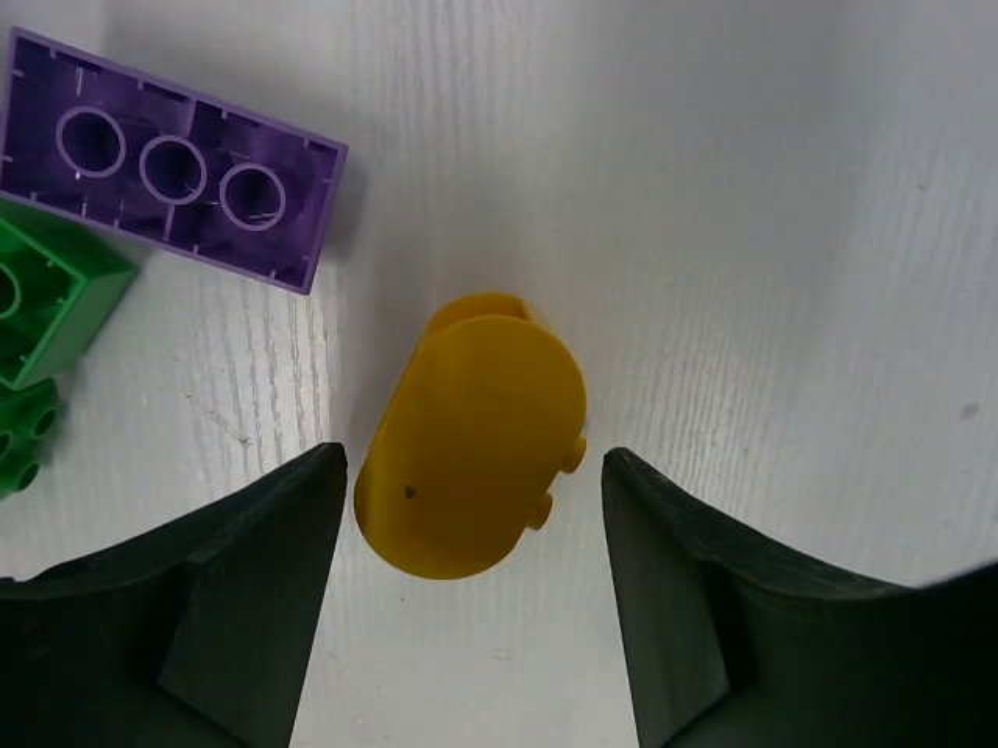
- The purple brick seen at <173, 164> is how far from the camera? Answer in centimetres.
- 12.3 centimetres.
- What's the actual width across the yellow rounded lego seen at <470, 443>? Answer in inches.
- 1.5 inches.
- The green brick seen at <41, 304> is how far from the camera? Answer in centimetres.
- 13.0 centimetres.
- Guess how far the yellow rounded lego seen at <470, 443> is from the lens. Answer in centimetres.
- 12.8 centimetres.
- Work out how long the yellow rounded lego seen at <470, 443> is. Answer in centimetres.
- 6.3 centimetres.
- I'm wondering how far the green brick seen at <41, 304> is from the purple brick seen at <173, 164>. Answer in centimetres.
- 4.3 centimetres.
